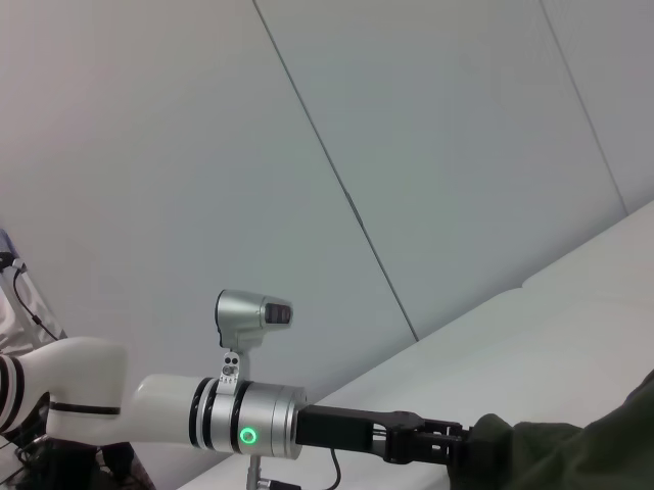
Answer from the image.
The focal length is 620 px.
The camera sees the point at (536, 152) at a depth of 36.4 inches.
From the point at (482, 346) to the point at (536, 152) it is 13.6 inches.
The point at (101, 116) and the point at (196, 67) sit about 5.1 inches from each other.
